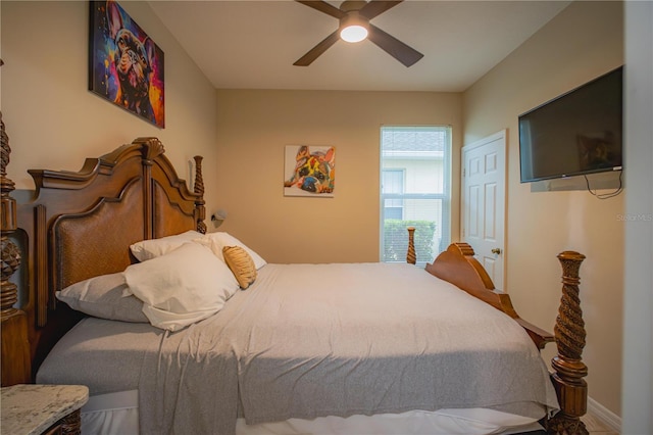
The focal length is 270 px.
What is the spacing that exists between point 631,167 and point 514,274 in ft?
7.55

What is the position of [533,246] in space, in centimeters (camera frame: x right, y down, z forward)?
(173, 24, 229)

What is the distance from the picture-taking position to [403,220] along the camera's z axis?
3473 millimetres

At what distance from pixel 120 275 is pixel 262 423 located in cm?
88

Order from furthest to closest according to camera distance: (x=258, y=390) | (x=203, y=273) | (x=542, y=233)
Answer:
1. (x=542, y=233)
2. (x=203, y=273)
3. (x=258, y=390)

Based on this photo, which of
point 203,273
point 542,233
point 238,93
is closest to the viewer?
point 203,273

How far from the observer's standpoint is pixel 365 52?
249 cm

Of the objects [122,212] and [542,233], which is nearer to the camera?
[122,212]

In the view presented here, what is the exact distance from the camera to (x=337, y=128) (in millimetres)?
3328

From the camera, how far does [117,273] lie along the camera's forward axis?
1346 millimetres

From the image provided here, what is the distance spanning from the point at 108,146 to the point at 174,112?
2.99 ft

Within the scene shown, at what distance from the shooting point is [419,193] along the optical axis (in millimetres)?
3457

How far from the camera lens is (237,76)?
2.98 meters

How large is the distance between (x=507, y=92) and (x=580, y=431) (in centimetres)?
263

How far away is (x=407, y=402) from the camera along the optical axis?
1.04 meters

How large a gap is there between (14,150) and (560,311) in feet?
7.25

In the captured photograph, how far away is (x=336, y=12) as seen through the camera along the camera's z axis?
1601 millimetres

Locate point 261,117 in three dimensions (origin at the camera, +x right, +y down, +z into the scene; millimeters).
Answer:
(-780, -1198, 3297)

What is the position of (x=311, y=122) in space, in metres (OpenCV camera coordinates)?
(-0.18, -1.15, 3.31)

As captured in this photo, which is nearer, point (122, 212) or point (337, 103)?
point (122, 212)

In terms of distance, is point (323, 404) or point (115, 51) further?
point (115, 51)

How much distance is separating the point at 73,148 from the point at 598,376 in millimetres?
3282

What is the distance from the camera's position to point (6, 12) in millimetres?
1021
